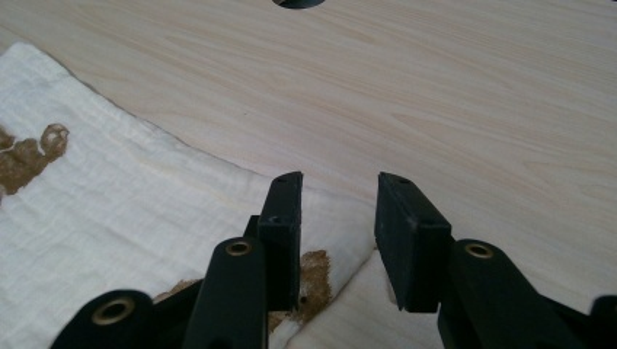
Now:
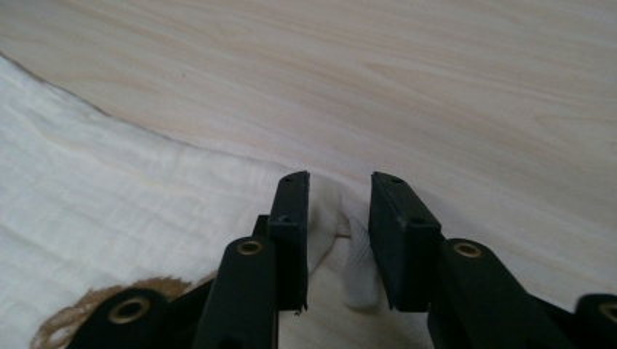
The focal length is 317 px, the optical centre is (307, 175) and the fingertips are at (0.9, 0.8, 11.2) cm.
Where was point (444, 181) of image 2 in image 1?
[453, 208]
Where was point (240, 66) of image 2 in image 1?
[291, 109]
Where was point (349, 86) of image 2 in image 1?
[379, 130]
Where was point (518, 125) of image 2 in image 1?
[510, 168]
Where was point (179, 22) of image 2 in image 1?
[240, 71]
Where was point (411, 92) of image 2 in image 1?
[427, 137]
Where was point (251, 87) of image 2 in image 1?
[300, 127]
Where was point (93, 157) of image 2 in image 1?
[179, 179]
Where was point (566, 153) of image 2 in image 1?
[547, 191]
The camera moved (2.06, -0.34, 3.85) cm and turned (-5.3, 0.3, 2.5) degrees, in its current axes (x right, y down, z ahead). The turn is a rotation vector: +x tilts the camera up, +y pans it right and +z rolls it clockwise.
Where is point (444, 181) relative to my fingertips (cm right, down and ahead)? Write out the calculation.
Same point in image 1: (453, 208)
Lens distortion: small
Corrected for the turn = (453, 208) rotated by (5.3, -0.3, -2.5) degrees = (451, 172)
Parallax in y = 172 − 181 = -9 px, too small to triangulate
Depth by eye ≈ 11.9 cm
Right of the camera = (x − centre x) × depth ÷ focal length = (444 − 307) × 11.9 ÷ 317 = 5.1 cm
Down from the camera = (y − centre y) × depth ÷ focal length = (181 − 175) × 11.9 ÷ 317 = 0.2 cm
From the fingertips = (right, down, depth) − fingertips = (5.1, 0.2, 11.9) − (0.9, 0.8, 11.2) = (4.2, -0.6, 0.7) cm
Between the fingers? maybe
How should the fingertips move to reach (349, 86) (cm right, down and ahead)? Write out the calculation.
Same point in image 1: (379, 130)
Lens distortion: small
Corrected for the turn = (379, 130) rotated by (5.3, -0.3, -2.5) degrees = (376, 97)
Parallax in x = 376 − 349 = 27 px
Pixels from centre = 376 − 307 = 69 px
Depth = (focal length × move right − pixels from centre × move ahead) ÷ parallax = (317 × 2.06 − 69 × 3.85) ÷ 27 = (653.02 − 265.65) ÷ 27 = 387.37 ÷ 27 = 14.3 cm
Right of the camera = (x − centre x) × depth ÷ focal length = (349 − 307) × 14.3 ÷ 317 = 1.9 cm
Down from the camera = (y − centre y) × depth ÷ focal length = (86 − 175) × 14.3 ÷ 317 = -4.0 cm
From the fingertips = (right, down, depth) − fingertips = (1.9, -4.0, 14.3) − (0.9, 0.8, 11.2) = (1.0, -4.8, 3.1) cm
Between the fingers? no
